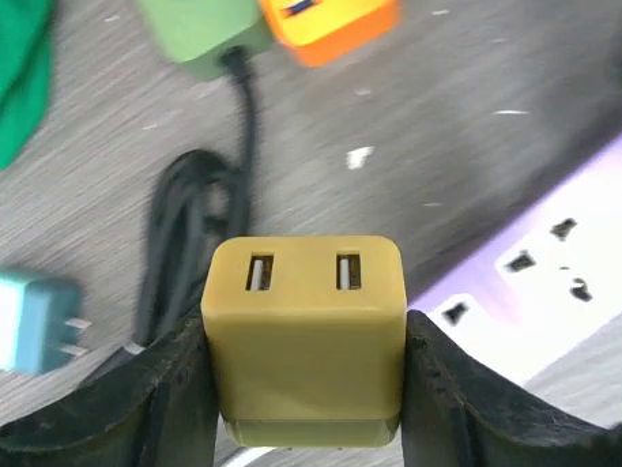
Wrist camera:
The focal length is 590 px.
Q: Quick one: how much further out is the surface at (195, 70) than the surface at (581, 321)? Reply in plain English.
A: How much farther the surface at (195, 70) is than the surface at (581, 321) from the camera: 3.9 centimetres.
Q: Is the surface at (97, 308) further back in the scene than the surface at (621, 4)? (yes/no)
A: yes
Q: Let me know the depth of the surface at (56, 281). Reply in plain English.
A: The z-distance from the camera to the surface at (56, 281) is 27.5 centimetres.
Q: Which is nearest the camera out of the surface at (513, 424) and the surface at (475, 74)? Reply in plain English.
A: Of the two, the surface at (513, 424) and the surface at (475, 74), the one nearest the camera is the surface at (513, 424).
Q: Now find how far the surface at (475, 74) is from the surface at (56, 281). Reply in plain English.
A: The segment joining the surface at (56, 281) and the surface at (475, 74) has a length of 20.9 centimetres.
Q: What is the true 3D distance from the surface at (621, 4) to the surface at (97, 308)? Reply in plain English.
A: A string stretched from the surface at (621, 4) to the surface at (97, 308) would measure 26.1 centimetres.
